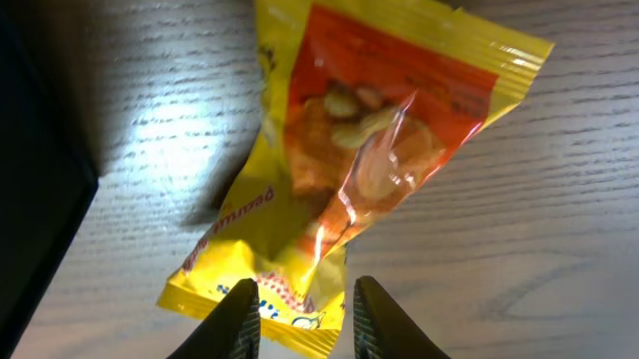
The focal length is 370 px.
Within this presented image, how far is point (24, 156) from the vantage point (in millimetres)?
85

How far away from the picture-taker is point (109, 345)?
0.572 ft

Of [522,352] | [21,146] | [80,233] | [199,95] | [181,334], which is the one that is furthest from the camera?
[522,352]

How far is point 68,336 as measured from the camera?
0.166m

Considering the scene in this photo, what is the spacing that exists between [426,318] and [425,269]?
0.041 m

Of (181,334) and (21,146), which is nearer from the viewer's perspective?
(21,146)

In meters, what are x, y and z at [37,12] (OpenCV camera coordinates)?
(-0.070, -0.041, 0.086)

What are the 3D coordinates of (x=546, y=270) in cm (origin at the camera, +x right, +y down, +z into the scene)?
(10.9, 4.3, 18.3)

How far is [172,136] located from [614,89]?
144 millimetres

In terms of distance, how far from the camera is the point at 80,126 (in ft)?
0.348

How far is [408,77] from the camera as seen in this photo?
84 millimetres

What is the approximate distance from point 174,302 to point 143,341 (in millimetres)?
70

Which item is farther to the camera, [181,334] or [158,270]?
[181,334]

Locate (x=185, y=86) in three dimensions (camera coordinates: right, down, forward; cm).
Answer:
(-3.8, -2.7, 10.3)

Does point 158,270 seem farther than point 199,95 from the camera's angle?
Yes

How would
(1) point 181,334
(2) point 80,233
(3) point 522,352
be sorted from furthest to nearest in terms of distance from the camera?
(3) point 522,352
(1) point 181,334
(2) point 80,233

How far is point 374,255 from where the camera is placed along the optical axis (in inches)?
6.26

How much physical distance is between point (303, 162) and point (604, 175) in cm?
12.7

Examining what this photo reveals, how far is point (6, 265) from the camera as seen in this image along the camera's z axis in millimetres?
76

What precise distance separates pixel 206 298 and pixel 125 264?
43 millimetres

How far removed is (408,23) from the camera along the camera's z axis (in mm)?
82

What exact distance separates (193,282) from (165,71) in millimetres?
68

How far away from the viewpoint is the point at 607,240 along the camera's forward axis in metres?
0.175
